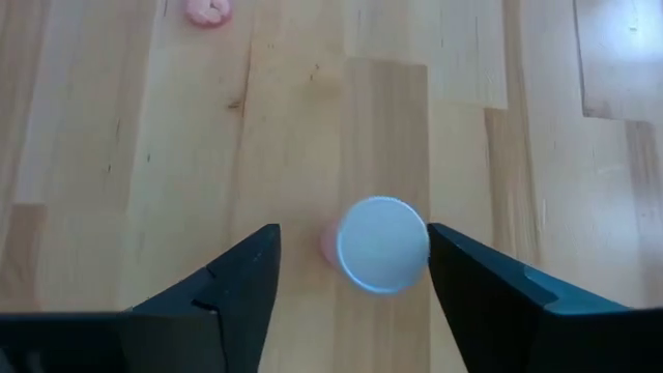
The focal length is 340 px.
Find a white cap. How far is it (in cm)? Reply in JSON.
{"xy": [383, 245], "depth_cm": 10.5}
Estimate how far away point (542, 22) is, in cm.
18.6
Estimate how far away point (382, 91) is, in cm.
16.8
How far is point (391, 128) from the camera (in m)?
0.165
